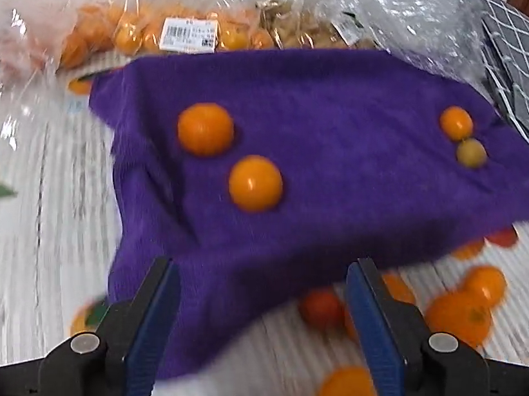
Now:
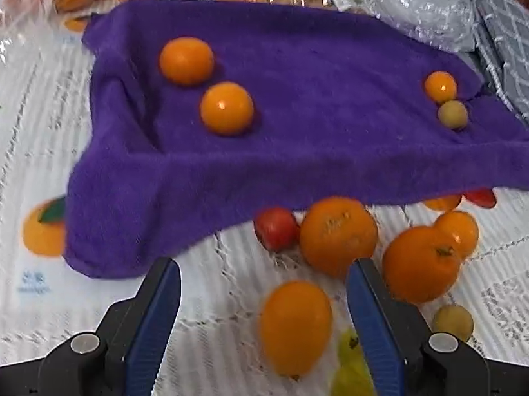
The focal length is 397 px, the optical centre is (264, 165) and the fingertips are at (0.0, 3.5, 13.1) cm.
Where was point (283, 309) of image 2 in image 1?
out of view
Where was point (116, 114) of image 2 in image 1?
[147, 211]
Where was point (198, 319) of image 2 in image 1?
out of view
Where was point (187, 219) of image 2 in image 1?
[234, 313]
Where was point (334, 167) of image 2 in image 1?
[365, 230]
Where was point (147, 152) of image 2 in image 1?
[185, 250]
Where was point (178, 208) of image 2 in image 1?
[225, 304]
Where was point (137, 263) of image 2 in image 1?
[192, 363]
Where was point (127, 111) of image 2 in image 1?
[156, 202]
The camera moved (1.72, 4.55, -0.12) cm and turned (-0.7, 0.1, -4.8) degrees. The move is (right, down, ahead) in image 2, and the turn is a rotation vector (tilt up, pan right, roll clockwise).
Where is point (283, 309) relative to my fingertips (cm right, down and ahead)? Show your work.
In image 1: out of view, so can't triangulate
Estimated depth ≈ 15.9 cm
Right of the camera ≈ 0.8 cm
Down from the camera ≈ 6.0 cm
From the fingertips = (right, down, depth) - fingertips = (0.8, 6.0, 15.9) - (0.0, 3.5, 13.1) = (0.8, 2.5, 2.8) cm
Is that point where the fingertips would close? no
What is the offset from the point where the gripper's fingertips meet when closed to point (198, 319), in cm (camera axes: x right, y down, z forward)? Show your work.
In image 1: out of view, so can't triangulate
Estimated depth ≈ 17.3 cm
Right of the camera ≈ -3.0 cm
Down from the camera ≈ 7.1 cm
From the fingertips = (right, down, depth) - fingertips = (-3.0, 7.1, 17.3) - (0.0, 3.5, 13.1) = (-3.0, 3.6, 4.2) cm
Is that point where the fingertips would close? no
